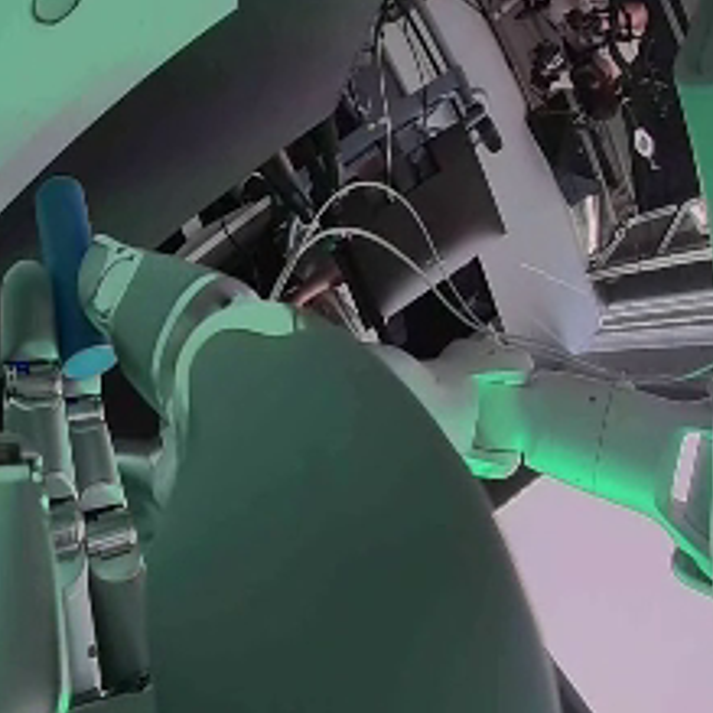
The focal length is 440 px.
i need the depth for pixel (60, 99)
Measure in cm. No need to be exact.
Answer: 17 centimetres
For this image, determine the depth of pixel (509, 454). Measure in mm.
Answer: 467 millimetres
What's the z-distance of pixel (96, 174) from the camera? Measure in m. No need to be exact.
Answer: 0.27 metres
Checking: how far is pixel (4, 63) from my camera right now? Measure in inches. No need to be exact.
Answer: 5 inches
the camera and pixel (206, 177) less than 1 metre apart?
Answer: Yep
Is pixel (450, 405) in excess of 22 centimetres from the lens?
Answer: Yep
